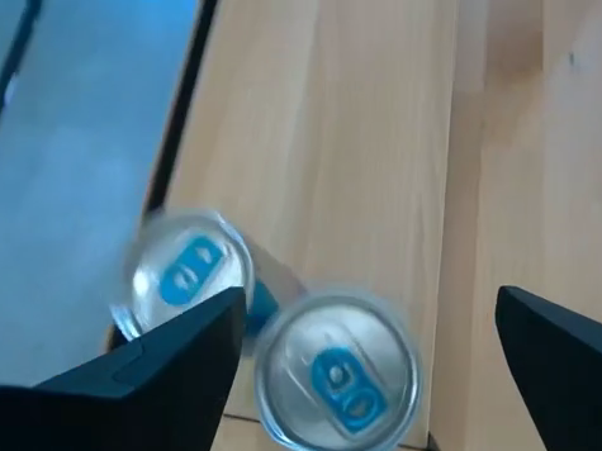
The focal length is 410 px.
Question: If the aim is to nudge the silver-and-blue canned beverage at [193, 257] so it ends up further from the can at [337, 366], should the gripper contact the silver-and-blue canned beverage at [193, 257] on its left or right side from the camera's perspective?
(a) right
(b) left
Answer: a

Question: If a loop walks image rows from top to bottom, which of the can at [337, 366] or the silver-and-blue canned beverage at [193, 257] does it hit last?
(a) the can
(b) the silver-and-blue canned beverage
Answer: a

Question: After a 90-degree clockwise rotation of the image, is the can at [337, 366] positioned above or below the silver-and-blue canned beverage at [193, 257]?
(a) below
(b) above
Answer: a

